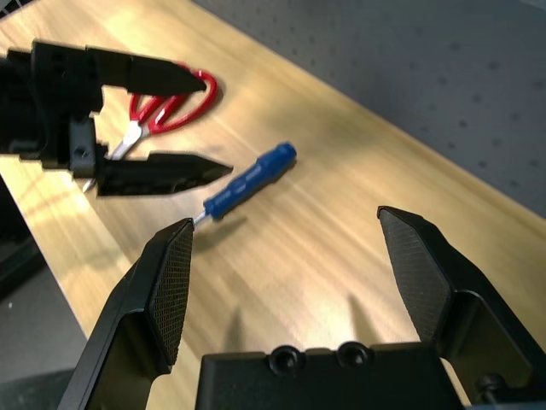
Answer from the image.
Please identify which of the spot at (25,102) and the spot at (43,353) is nearest the camera. the spot at (25,102)
Is the spot at (403,165) out past 50cm from the camera? (yes/no) no
What distance separates the spot at (313,307) from the camera (cm)? No need to be exact. 22cm
I want to know how far the spot at (528,375) is from the camera. Give it in cm. No need to be exact. 6cm
